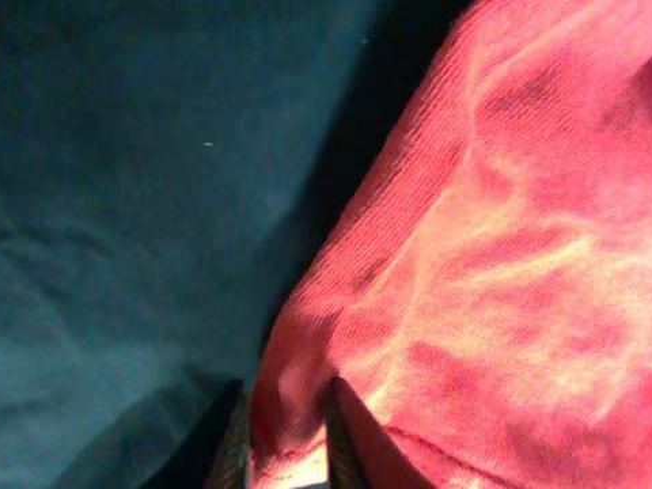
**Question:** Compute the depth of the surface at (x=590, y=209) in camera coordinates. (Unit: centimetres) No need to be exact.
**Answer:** Roughly 10 centimetres from the viewpoint.

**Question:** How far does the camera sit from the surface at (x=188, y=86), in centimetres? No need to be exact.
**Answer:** Close to 8 centimetres.

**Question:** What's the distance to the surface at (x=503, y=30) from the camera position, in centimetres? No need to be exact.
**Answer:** Approximately 8 centimetres.

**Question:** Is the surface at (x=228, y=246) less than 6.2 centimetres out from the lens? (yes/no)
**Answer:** no

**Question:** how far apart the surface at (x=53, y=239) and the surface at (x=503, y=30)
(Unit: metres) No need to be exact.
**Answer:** approx 0.09 metres

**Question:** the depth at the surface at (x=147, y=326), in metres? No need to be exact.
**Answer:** That's 0.09 metres.

